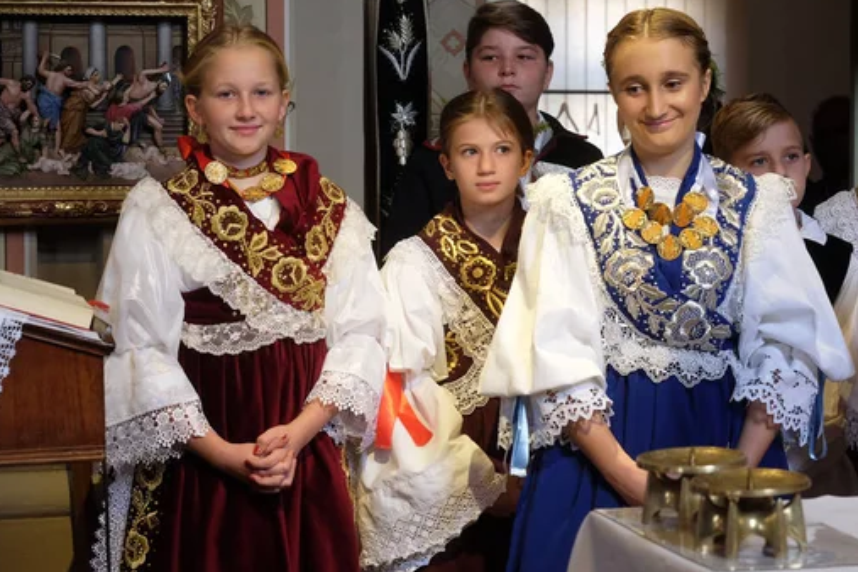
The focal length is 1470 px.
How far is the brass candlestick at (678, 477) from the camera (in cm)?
189.9
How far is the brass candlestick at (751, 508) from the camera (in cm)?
175.4
